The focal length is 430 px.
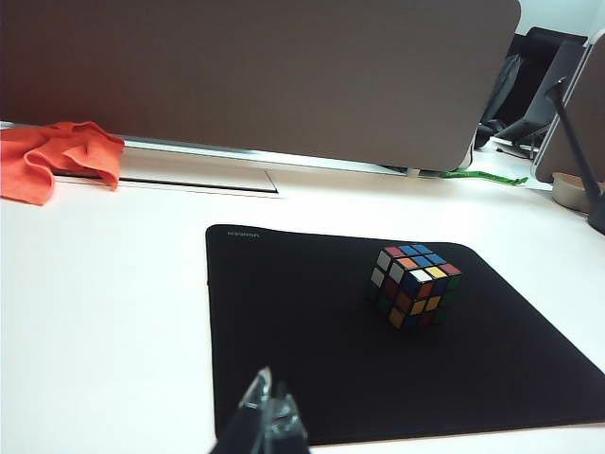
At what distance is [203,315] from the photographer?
36.0 cm

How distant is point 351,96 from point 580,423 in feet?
1.82

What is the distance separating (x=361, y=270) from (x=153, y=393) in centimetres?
25.9

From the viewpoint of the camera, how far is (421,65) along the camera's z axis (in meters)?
0.73

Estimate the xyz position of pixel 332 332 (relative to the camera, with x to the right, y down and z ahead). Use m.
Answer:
(0.019, 0.090, 0.371)

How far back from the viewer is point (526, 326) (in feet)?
1.47

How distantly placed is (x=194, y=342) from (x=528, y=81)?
7.689 ft

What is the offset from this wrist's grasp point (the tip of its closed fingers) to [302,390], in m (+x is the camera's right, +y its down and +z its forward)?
(0.004, 0.078, 0.213)

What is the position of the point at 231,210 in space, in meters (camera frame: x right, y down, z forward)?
(-0.101, -0.022, 0.544)

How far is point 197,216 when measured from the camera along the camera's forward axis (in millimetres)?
512

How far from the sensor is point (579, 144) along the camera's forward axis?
842 millimetres

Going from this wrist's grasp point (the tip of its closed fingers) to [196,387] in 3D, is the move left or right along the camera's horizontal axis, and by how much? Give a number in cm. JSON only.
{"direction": "left", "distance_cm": 6.9}

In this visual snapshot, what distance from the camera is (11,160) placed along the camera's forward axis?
49.7 centimetres

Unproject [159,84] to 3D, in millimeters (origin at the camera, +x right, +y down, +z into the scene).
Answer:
(-221, -209, 630)

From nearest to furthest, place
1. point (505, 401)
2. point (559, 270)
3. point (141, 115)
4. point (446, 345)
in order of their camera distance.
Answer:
1. point (505, 401)
2. point (446, 345)
3. point (559, 270)
4. point (141, 115)

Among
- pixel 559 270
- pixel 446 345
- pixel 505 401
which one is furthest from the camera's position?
pixel 559 270

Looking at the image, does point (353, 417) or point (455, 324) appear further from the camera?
point (455, 324)

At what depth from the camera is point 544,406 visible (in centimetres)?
34.8

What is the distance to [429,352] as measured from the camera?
37.6 centimetres

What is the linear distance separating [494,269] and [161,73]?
53.6 centimetres

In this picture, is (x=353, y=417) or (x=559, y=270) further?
(x=559, y=270)

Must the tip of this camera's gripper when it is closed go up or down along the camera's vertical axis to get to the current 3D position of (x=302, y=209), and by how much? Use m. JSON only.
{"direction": "up", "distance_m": 0.064}

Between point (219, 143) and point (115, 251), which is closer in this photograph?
point (115, 251)

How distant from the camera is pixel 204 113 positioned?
669 mm

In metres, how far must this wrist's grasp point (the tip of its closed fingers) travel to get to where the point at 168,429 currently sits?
0.20

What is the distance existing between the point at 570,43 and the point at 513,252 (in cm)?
71.0

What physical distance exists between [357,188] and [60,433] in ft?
1.82
